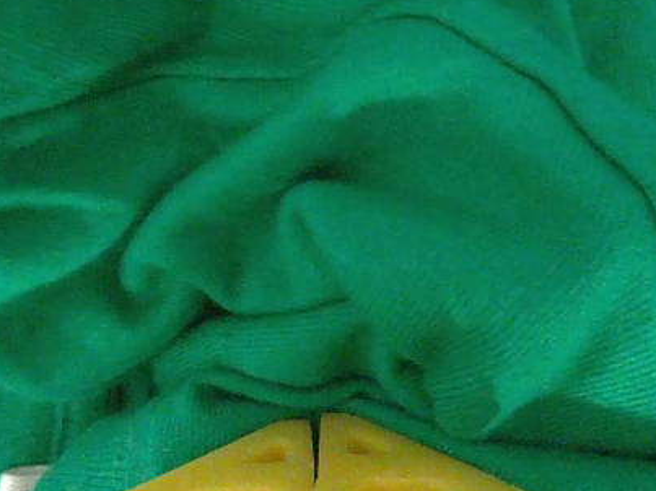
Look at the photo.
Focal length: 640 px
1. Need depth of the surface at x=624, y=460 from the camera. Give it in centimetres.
about 8 centimetres
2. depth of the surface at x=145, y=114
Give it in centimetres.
about 8 centimetres
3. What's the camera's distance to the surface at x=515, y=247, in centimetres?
about 8 centimetres
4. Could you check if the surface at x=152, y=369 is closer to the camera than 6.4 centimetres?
nope
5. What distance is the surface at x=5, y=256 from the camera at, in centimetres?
about 8 centimetres
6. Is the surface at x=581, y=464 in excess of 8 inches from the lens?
nope
